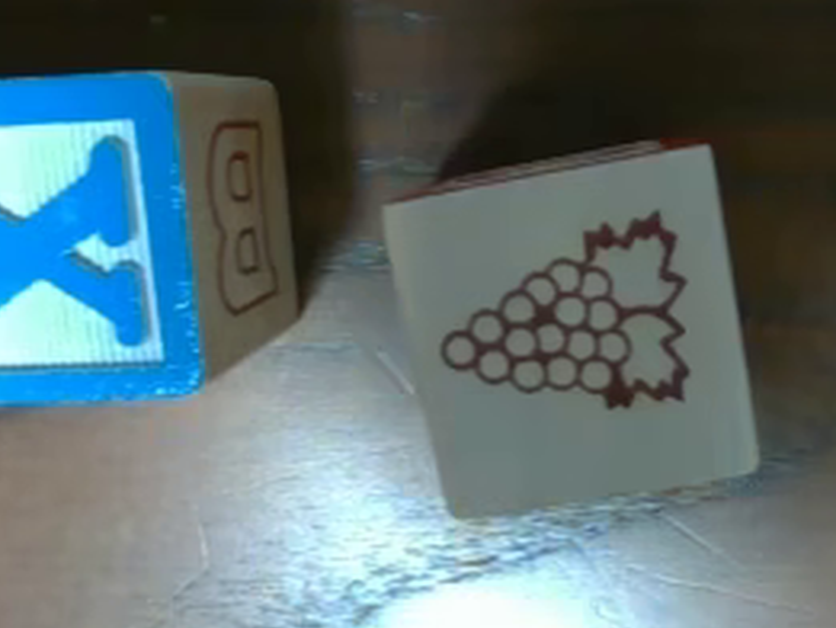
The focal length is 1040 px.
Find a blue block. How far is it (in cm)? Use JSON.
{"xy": [20, 168], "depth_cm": 9.2}
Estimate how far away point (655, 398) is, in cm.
9.3
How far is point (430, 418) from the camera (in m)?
0.10
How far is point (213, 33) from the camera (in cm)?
11.8
